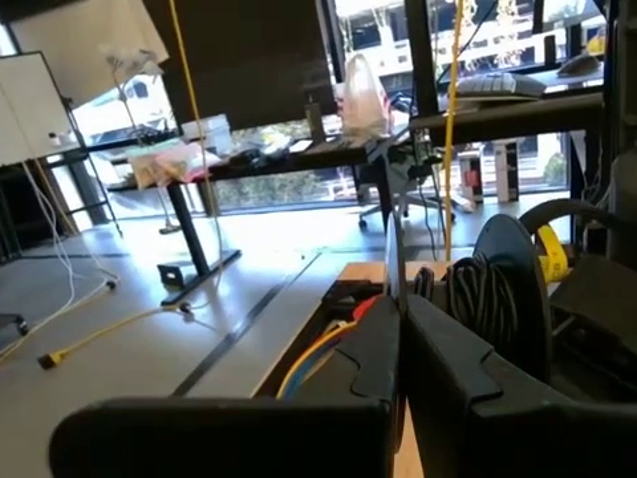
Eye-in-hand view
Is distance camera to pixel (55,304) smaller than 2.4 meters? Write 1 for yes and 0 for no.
0
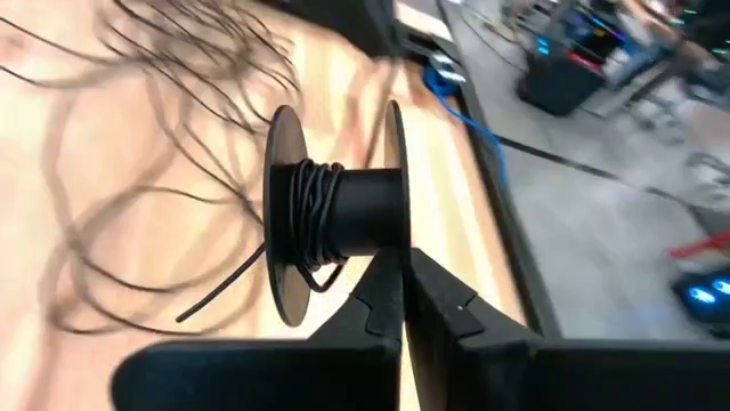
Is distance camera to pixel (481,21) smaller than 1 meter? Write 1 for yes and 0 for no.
0
